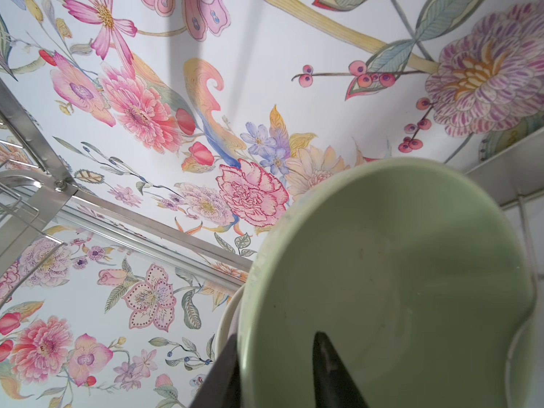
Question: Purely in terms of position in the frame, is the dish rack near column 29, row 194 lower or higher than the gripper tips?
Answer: Higher.

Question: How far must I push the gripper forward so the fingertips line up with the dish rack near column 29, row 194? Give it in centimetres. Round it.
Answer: 17 cm.

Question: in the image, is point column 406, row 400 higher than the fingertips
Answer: No.

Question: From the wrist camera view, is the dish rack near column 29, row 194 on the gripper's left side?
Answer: Yes.

